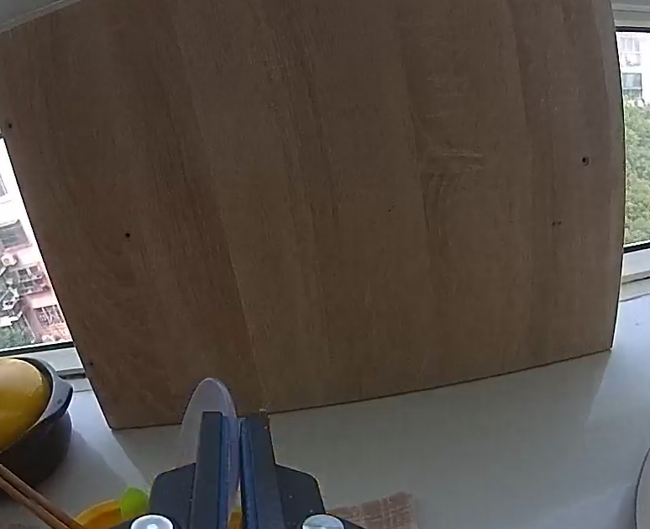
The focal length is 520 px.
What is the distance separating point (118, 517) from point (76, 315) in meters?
0.245

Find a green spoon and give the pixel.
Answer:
(133, 496)

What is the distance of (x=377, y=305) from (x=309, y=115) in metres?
0.175

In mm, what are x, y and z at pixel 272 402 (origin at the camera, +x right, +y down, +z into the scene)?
(-49, 135, 491)

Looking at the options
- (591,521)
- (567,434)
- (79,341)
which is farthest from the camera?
(79,341)

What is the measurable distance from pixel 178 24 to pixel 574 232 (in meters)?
0.386

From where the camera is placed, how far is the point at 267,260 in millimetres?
434

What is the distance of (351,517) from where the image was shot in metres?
0.377

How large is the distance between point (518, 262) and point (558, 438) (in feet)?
0.534

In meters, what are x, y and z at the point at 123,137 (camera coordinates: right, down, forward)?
(-0.159, -0.105, 0.384)

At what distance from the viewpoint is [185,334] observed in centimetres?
45.5

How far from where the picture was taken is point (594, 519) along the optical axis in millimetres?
337

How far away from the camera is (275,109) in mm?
388

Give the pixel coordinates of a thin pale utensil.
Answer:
[207, 404]

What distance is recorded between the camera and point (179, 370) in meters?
0.470

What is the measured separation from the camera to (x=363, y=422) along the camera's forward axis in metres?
0.472

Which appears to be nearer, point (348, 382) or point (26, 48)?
point (26, 48)

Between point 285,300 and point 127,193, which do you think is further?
point 285,300

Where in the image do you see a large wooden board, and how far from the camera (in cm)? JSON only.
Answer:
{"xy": [321, 177], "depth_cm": 41.1}

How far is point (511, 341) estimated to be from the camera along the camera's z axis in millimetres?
484
